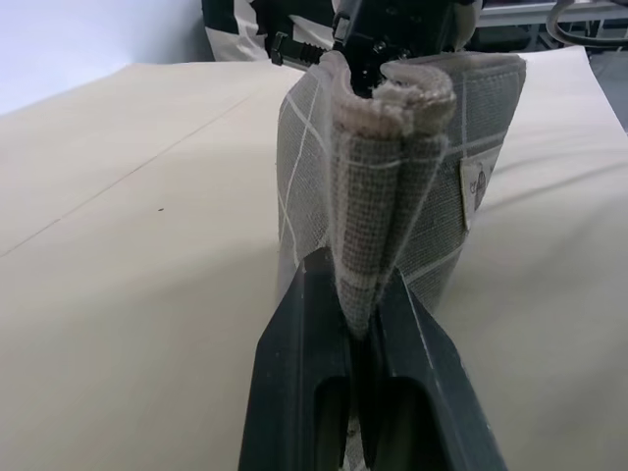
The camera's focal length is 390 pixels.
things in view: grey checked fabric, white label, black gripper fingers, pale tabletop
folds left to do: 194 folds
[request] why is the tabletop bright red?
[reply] the tabletop isn't red, it's a pale cream colour.
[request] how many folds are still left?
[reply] 194 folds
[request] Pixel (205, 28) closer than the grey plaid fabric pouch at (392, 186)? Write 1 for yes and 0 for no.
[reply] 0
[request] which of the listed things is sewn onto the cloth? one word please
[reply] label
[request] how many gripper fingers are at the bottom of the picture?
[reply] there are two gripper fingers.
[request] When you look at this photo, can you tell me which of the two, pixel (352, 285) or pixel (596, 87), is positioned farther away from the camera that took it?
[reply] pixel (596, 87)
